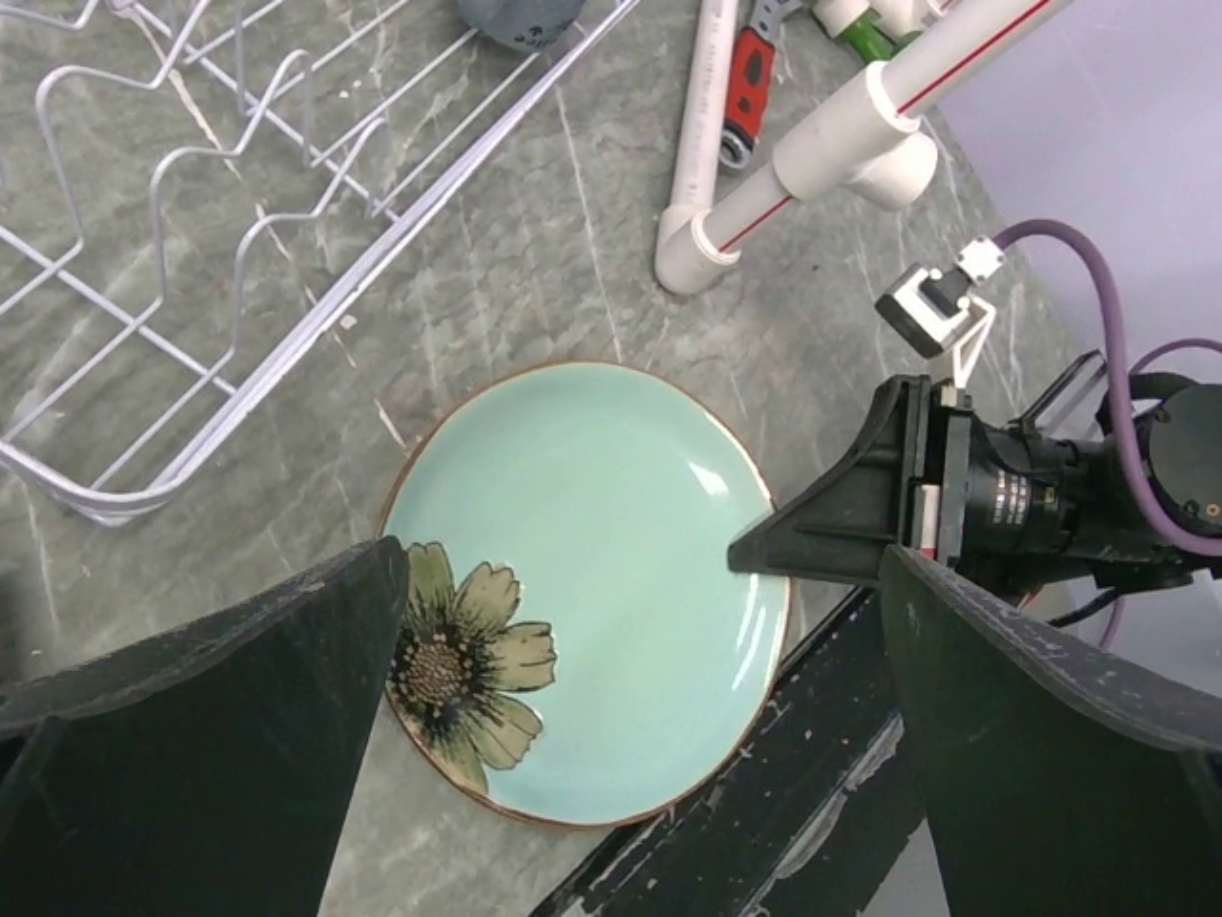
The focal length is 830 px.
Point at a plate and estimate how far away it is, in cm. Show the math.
Position in the image: (589, 644)
Edges: (580, 363), (591, 825)
Span in the image = √((591 - 580)² + (825 - 363)²) = 462 px
Real span ≈ 19.6 cm
Depth = focal length × real span / span in the image = 830 × 19.6 / 462 = 35.2 cm
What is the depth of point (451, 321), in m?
0.396
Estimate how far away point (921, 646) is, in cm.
12.4
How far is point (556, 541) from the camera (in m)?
0.378
